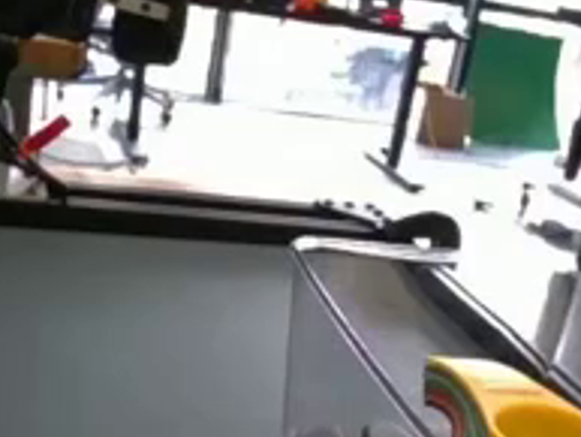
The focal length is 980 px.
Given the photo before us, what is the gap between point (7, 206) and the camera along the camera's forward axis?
0.709m

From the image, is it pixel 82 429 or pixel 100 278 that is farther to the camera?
pixel 100 278

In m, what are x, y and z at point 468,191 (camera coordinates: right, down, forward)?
(0.751, -0.107, 4.234)

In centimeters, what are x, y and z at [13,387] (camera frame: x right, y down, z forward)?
(-13.7, 8.3, 47.9)

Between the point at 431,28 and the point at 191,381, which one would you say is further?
the point at 431,28

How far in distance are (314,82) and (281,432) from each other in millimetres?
3887

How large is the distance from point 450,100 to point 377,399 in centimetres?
414.5

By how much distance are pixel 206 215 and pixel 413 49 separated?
11.709 feet

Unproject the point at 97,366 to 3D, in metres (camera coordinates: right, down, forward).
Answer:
(-0.102, 0.079, 0.517)

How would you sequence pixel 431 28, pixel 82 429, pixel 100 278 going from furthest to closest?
pixel 431 28 → pixel 100 278 → pixel 82 429

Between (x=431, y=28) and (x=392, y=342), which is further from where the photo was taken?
(x=431, y=28)

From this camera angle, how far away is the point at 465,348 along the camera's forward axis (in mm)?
491

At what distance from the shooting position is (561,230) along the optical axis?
3.834 m

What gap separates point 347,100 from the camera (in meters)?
4.351

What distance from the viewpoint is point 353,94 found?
4348mm

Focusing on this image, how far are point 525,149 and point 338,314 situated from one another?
4.215 metres

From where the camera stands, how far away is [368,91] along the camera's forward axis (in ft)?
14.300

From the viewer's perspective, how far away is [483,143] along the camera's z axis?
14.615 feet

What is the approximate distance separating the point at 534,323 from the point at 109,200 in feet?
1.299

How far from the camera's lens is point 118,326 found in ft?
1.886

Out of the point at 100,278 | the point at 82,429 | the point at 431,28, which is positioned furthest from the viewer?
the point at 431,28

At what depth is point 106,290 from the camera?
625 millimetres

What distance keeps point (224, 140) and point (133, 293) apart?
3.263 m
